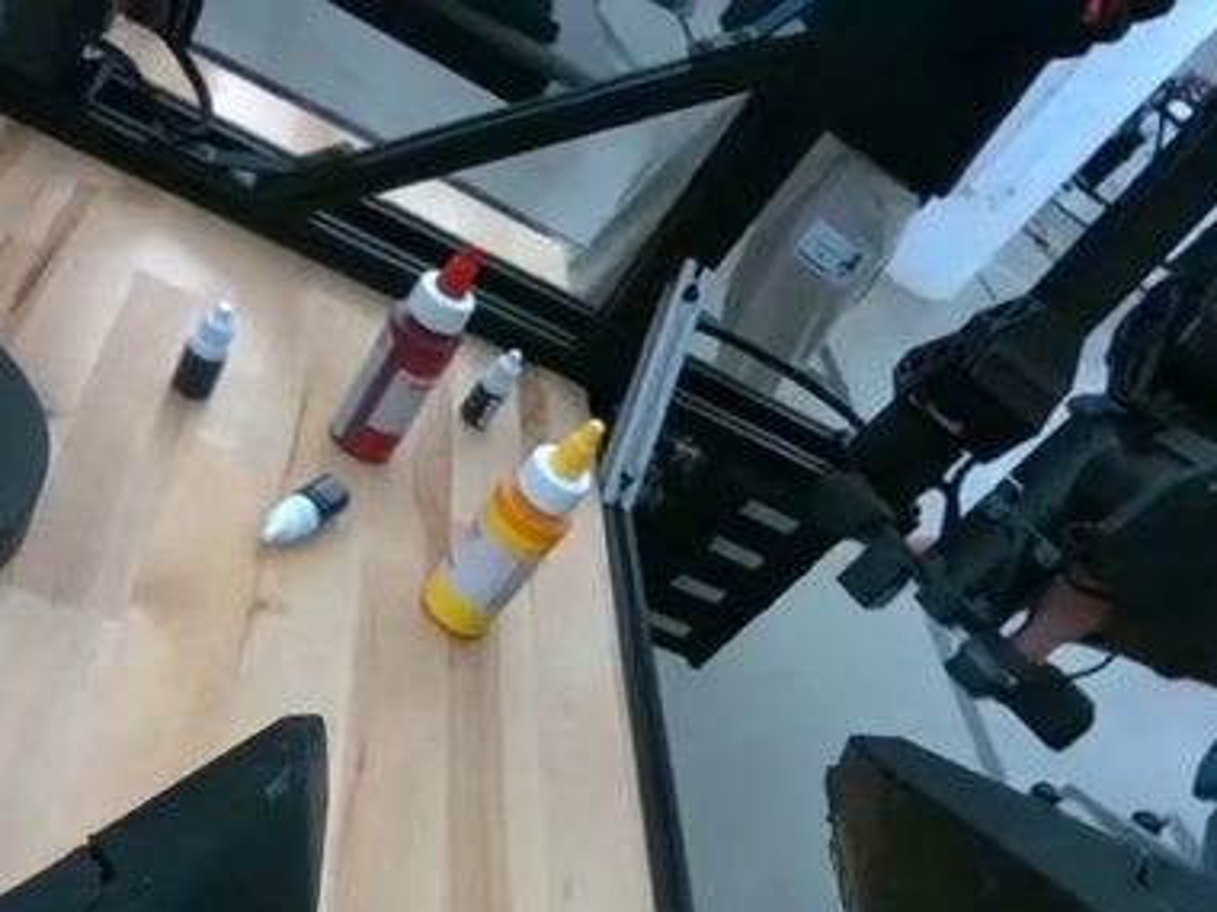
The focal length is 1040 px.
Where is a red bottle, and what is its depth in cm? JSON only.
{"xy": [411, 353], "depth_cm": 46.9}
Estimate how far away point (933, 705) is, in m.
2.43
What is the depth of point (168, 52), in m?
0.63
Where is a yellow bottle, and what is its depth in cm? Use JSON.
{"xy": [520, 526], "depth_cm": 42.5}
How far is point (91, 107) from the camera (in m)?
0.55
